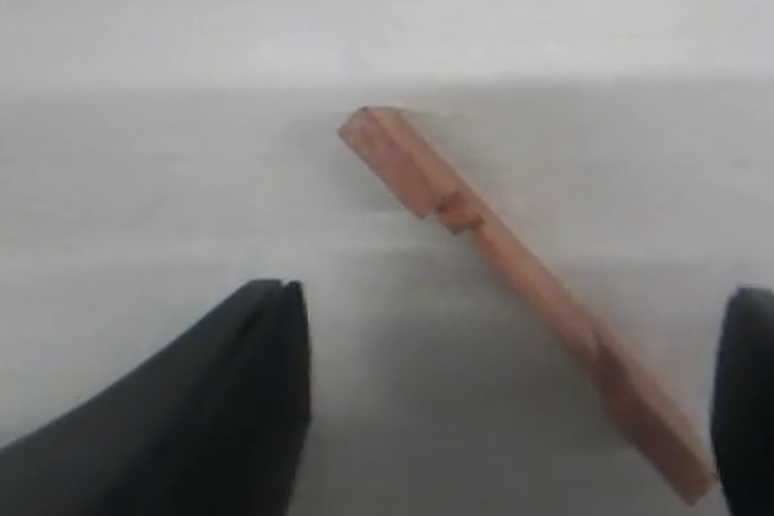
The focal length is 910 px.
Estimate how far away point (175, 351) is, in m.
0.094
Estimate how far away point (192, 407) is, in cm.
8.3
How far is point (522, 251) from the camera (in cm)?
14.9
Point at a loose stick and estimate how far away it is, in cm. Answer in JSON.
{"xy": [535, 305], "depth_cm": 14.0}
